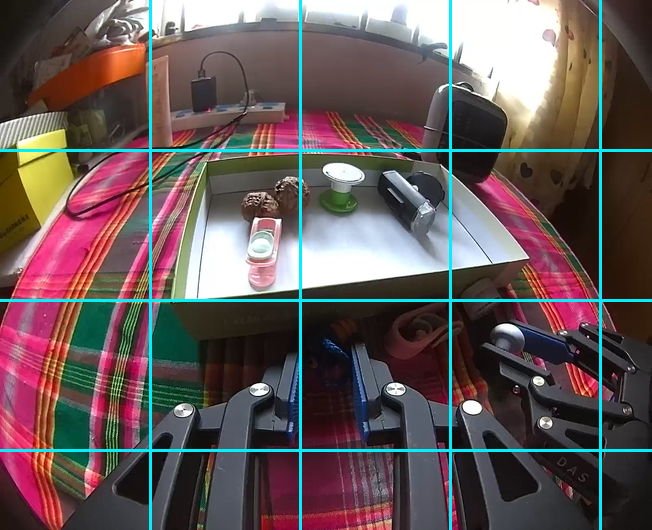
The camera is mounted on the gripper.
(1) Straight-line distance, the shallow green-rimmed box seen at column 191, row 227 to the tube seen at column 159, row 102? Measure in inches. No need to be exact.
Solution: 11
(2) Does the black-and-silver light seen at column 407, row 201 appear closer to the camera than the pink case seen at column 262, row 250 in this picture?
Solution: No.
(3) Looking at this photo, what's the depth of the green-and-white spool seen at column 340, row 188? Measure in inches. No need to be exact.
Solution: 8
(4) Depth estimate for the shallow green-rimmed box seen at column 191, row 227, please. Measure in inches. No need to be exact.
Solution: 5
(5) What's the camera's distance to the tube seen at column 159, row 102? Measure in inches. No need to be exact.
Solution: 9
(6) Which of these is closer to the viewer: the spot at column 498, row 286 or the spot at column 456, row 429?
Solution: spot at column 456, row 429
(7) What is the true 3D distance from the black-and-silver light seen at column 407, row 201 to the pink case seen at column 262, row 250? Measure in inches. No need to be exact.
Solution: 5
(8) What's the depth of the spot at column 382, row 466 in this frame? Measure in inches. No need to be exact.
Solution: 4
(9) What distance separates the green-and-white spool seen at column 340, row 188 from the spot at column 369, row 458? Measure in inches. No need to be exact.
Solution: 7
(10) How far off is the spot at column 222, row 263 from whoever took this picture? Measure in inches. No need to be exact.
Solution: 6
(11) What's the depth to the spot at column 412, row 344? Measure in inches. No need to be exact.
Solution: 5
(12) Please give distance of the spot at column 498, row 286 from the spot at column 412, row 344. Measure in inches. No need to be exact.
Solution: 5
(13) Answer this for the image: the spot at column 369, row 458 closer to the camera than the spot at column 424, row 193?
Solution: Yes.
